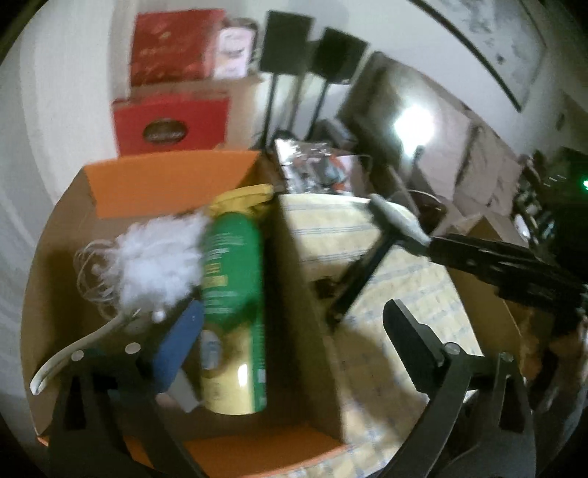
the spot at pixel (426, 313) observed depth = 285 millimetres.
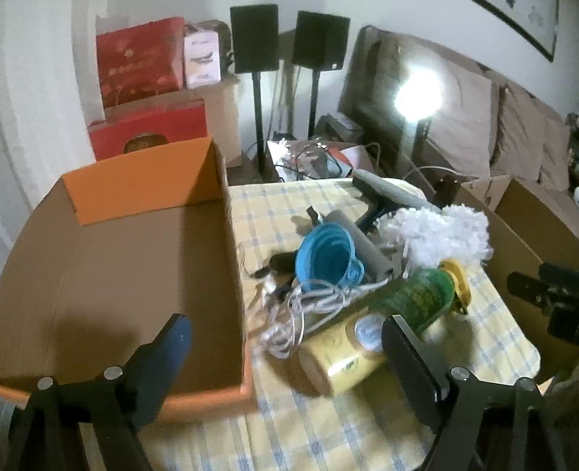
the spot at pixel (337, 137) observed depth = 1020 millimetres.
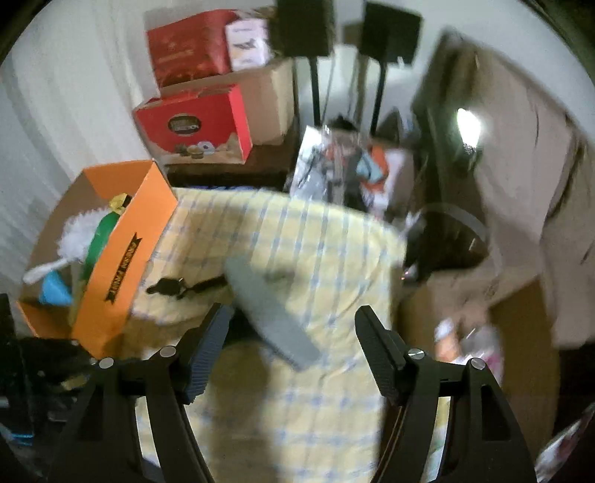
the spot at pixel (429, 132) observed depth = 561 millimetres.
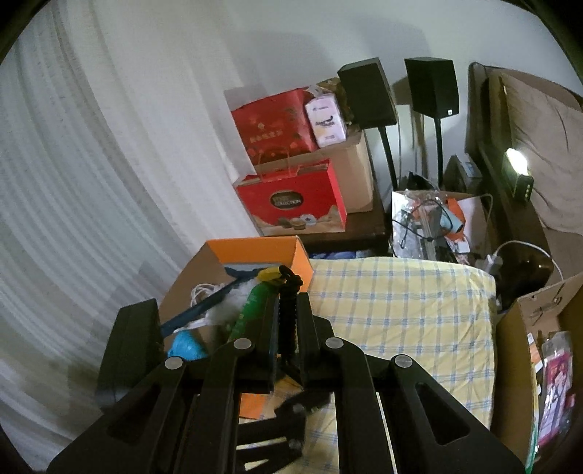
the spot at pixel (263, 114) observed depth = 612 millimetres.
